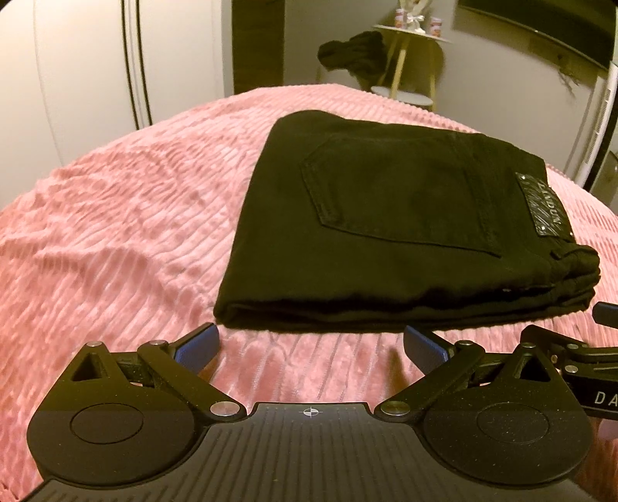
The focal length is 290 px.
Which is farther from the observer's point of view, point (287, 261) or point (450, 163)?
point (450, 163)

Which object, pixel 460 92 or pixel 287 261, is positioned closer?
pixel 287 261

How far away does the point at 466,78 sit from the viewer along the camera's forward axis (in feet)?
4.515

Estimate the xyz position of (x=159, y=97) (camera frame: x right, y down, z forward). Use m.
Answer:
(-0.653, -0.687, 0.989)

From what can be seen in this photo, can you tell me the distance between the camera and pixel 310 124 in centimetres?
29.5

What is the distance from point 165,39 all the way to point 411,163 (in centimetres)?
123.9

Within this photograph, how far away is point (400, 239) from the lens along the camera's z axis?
0.648ft

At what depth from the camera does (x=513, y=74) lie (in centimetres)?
115.2

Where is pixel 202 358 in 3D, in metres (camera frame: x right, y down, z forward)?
(-0.047, 0.045, 0.115)

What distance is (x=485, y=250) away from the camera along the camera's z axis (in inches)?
7.73

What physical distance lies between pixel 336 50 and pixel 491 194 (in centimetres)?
178.0

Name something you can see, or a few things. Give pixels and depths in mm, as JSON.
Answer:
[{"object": "pink ribbed bedspread", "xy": [116, 231], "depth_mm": 223}]

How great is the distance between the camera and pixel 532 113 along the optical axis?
1.206 meters

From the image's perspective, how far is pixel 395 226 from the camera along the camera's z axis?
0.204m

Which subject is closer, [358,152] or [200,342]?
[200,342]

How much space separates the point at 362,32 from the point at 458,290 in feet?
7.130

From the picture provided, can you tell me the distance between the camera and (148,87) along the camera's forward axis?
0.923 metres

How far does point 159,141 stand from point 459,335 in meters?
0.444
